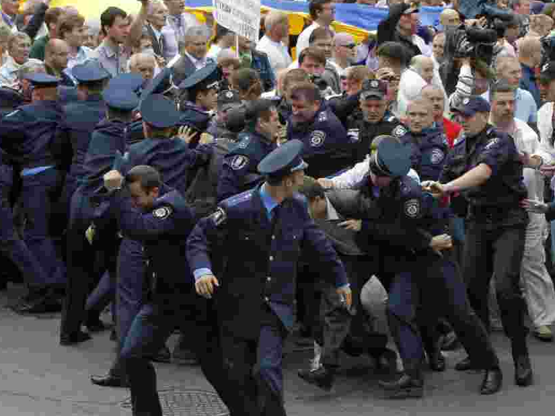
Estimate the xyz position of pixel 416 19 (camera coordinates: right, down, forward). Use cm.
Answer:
(150, -202, 2727)

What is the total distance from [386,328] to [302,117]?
2172 mm

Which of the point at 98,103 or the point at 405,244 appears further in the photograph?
the point at 98,103

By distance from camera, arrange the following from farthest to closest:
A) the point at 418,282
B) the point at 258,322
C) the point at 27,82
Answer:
the point at 27,82 > the point at 418,282 > the point at 258,322

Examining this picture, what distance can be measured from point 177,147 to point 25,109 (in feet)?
13.5

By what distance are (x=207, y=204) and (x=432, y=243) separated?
85.8 inches

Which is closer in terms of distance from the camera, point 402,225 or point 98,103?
point 402,225

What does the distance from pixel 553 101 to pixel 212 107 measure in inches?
123

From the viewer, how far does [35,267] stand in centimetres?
2178

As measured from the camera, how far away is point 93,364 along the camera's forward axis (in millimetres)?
19096

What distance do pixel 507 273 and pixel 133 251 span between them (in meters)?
2.75

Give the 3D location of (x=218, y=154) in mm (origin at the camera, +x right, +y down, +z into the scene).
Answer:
(-435, -400, 18827)

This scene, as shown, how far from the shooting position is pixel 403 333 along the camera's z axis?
17550 millimetres

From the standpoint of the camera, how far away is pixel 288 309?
49.8ft

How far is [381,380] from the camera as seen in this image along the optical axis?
18.4 meters

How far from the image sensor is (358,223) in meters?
17.7

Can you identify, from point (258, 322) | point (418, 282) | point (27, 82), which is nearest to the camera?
point (258, 322)

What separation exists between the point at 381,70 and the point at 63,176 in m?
2.97

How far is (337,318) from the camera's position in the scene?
1764cm

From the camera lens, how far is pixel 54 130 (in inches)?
845

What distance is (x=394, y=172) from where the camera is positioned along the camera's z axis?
55.9 ft

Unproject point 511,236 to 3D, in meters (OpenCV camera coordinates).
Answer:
(1.70, 0.21, 18.42)
